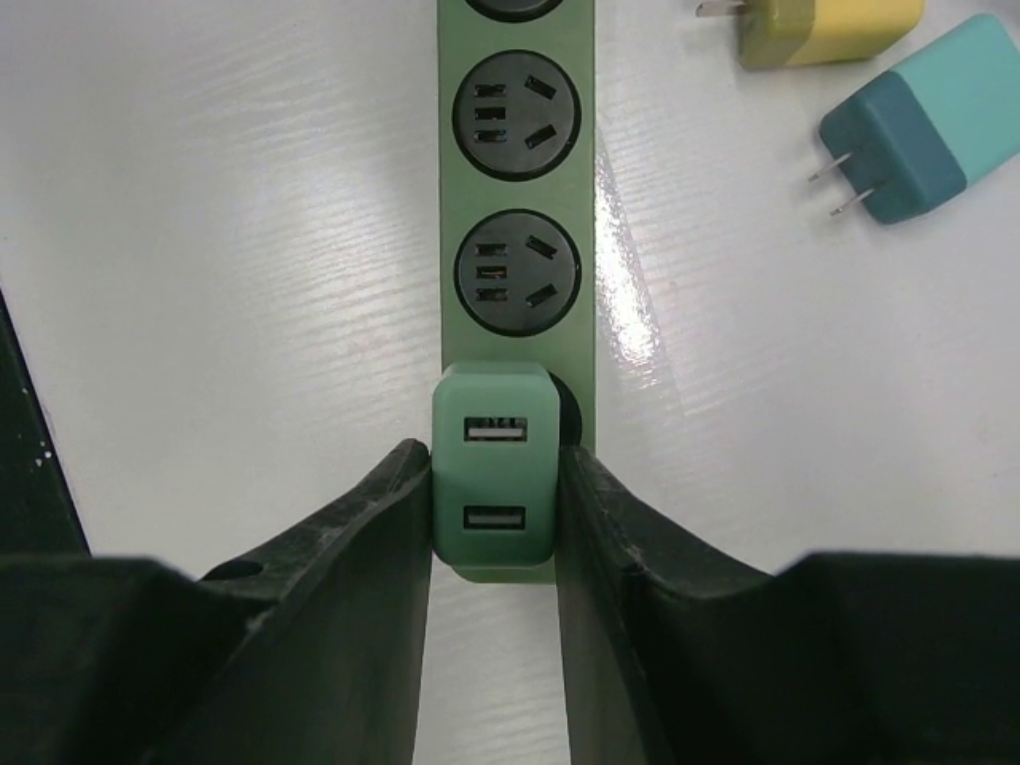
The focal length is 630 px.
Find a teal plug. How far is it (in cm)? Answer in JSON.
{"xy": [929, 126], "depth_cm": 17.4}
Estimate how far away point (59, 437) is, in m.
0.222
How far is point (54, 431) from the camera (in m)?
0.222
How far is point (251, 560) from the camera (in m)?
0.077
